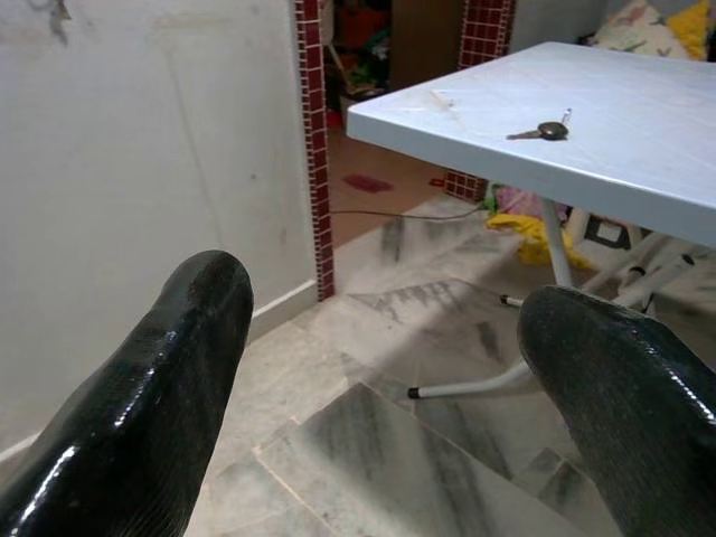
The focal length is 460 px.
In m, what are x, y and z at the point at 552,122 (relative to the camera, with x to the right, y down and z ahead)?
(0.255, -0.190, 0.603)

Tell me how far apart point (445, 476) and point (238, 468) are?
445 mm

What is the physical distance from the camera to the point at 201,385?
7.4 centimetres

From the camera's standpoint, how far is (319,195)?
1245mm

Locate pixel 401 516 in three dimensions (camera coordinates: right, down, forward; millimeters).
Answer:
(82, 497, 900)

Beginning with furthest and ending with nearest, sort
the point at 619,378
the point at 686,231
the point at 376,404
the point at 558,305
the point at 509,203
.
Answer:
the point at 509,203, the point at 376,404, the point at 686,231, the point at 558,305, the point at 619,378

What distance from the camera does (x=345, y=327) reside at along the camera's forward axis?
4.377ft

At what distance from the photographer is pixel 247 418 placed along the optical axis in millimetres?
1083

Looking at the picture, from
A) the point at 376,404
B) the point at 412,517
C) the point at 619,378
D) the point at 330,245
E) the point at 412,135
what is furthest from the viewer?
the point at 330,245

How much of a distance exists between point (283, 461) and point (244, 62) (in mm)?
869

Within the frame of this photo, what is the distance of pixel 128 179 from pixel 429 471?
2.842 feet

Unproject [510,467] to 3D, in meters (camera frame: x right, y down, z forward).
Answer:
(0.324, 0.433, 0.976)

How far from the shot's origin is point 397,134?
642 millimetres

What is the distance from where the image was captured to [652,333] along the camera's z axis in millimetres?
73

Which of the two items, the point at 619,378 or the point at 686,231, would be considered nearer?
the point at 619,378

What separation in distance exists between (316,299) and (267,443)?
0.49 metres

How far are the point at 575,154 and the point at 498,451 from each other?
718mm

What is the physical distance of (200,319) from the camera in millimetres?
76

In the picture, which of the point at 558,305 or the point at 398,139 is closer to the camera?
the point at 558,305

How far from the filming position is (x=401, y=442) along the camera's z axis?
1.03 meters

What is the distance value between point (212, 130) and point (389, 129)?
503mm

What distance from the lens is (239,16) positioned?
0.94m

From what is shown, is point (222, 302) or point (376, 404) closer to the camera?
point (222, 302)
